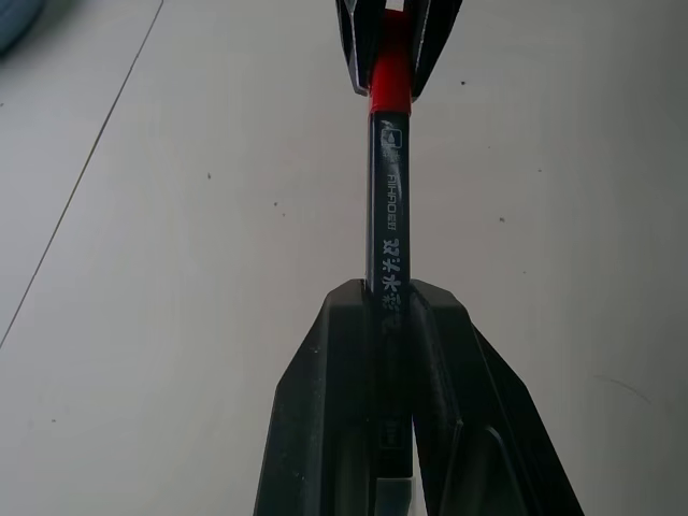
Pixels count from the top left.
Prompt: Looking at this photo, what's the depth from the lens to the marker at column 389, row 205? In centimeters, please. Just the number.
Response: 9

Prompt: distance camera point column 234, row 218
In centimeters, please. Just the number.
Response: 18

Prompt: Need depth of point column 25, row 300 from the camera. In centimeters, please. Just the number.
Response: 19

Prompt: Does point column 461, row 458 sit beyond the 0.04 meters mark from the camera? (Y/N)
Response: Y.

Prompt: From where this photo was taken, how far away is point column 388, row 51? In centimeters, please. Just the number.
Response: 10

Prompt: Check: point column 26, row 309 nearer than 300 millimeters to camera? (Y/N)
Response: Y.

